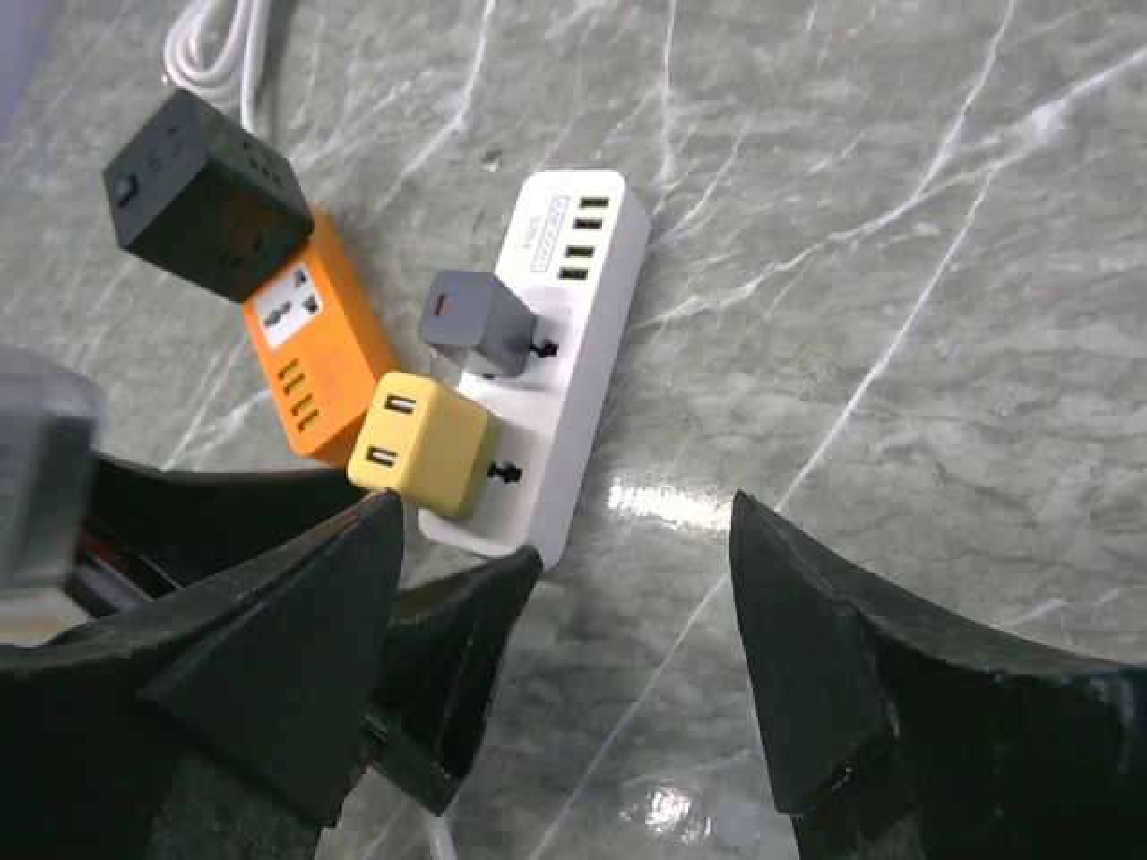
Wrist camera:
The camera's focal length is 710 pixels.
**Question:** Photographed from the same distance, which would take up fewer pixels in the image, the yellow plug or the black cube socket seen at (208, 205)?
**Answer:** The yellow plug

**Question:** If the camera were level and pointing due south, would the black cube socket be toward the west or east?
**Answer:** East

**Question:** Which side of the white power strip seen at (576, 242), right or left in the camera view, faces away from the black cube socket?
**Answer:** Right

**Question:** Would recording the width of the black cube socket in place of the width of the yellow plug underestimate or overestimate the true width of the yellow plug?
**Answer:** Overestimate

